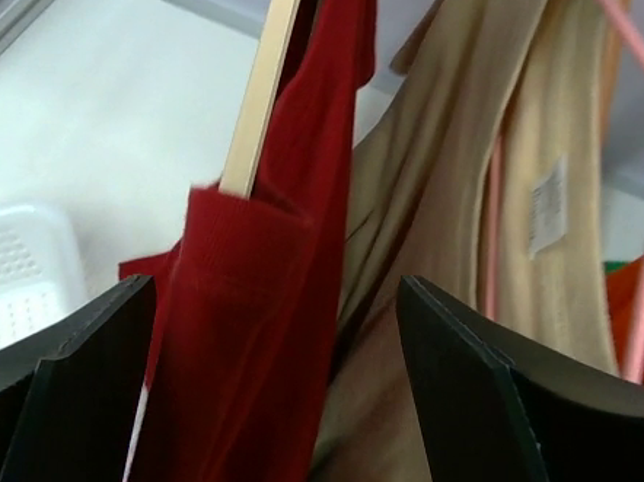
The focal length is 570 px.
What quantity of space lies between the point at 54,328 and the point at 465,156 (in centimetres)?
24.6

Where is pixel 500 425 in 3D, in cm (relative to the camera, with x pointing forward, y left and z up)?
(8.4, -2.5, -2.6)

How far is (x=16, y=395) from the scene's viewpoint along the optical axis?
0.240 ft

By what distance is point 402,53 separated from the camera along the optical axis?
0.456 m

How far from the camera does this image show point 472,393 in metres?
0.095

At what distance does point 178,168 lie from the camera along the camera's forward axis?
603 mm

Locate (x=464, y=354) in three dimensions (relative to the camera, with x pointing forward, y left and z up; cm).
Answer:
(9.9, -2.4, -1.9)

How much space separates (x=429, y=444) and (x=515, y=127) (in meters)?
0.176

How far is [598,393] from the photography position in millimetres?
74

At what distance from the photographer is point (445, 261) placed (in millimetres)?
298

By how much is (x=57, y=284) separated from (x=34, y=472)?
496 millimetres

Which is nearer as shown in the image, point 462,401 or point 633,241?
point 462,401

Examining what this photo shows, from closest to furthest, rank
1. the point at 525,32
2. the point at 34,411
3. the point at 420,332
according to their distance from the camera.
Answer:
the point at 34,411 < the point at 420,332 < the point at 525,32

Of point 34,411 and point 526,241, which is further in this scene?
point 526,241

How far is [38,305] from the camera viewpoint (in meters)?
0.524

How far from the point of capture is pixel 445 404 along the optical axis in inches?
4.34

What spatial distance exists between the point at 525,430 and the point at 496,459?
1.3 centimetres

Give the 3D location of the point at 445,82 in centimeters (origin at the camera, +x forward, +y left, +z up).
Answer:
(37.7, -8.1, 10.5)

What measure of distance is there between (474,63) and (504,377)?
0.282 meters

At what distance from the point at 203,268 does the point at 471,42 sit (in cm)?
27.7

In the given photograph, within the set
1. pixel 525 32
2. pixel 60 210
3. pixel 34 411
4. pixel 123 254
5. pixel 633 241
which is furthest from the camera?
pixel 633 241

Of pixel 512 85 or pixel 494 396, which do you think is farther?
pixel 512 85

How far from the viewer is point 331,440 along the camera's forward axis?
0.410 meters
